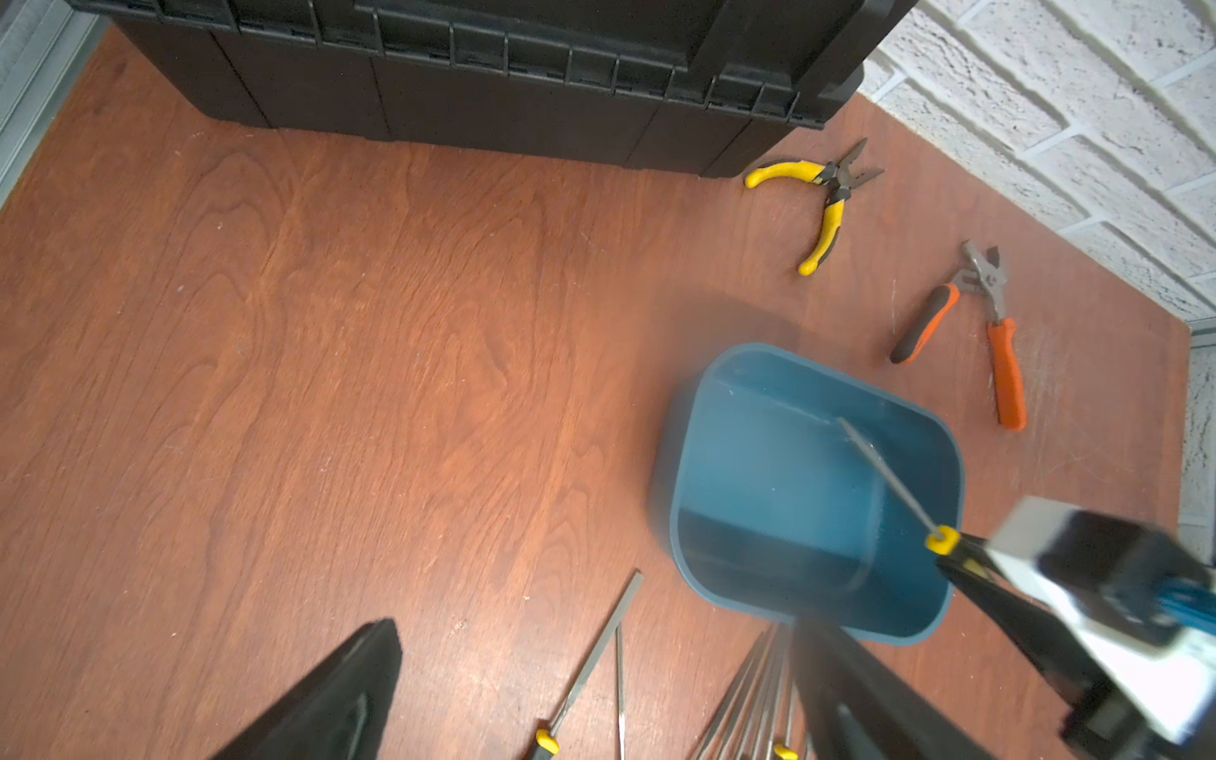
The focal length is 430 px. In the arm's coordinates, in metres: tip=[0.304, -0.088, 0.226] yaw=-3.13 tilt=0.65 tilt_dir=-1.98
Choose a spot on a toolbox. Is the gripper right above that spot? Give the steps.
Toolbox: at (461, 65)
Where the gripper would land: (507, 502)
Gap right in the image ≈ -0.037 m
Gap up in the image ≈ 0.217 m
Image right, in the arm's axes = (cos(yaw), sin(yaw)) = (cos(-3.13), sin(-3.13)) = (-1.000, -0.012)
Image up, in the arm's axes = (-sin(yaw), cos(yaw)) = (0.012, -1.000)
Move = gap right × image right + gap up × image up = -0.037 × (-1.000, -0.012) + 0.217 × (0.012, -1.000) = (0.040, -0.217) m
New position = tip + move = (0.304, -0.088) + (0.040, -0.217) = (0.344, -0.305) m
Length of the move = √(0.040² + (-0.217)²) = 0.221 m
Lined up (within 0.02 m)? 0.221 ≥ 0.02, so no
